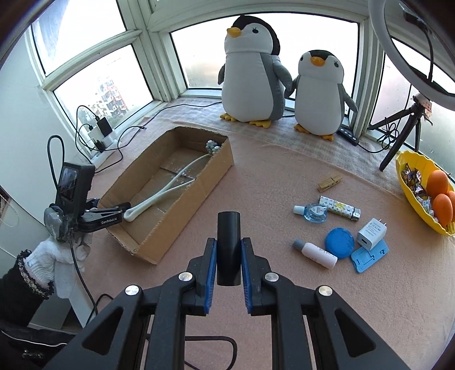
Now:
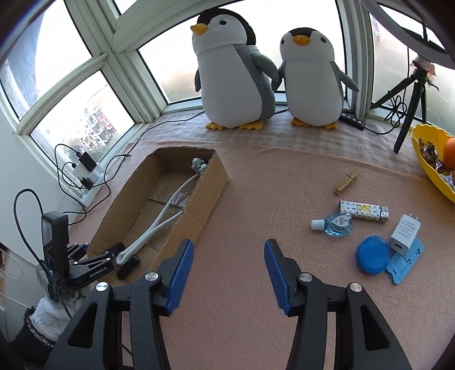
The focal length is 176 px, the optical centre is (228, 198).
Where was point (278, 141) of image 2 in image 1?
[279, 140]
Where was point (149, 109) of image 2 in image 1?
[169, 89]
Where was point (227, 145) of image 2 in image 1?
[236, 135]
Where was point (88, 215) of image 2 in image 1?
[97, 175]
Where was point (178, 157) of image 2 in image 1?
[193, 137]
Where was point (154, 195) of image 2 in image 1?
[166, 165]
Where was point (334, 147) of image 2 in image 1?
[326, 155]
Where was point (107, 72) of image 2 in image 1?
[137, 47]
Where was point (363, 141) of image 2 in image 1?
[352, 155]
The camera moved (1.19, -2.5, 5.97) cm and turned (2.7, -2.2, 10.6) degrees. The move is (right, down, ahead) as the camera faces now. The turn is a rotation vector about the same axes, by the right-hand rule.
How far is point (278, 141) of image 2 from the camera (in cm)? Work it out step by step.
In image 1: (279, 140)
Lens distortion: small
With the camera's turn undone = (279, 140) rotated by (-2.7, 2.2, -10.6) degrees = (275, 140)
Parallax in x = 275 - 278 = -3 px, too small to triangulate
Estimated depth ~ 32.9 cm
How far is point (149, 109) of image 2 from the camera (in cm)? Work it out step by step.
In image 1: (169, 89)
Lens distortion: too large to triangulate
Estimated depth ~ 59.1 cm
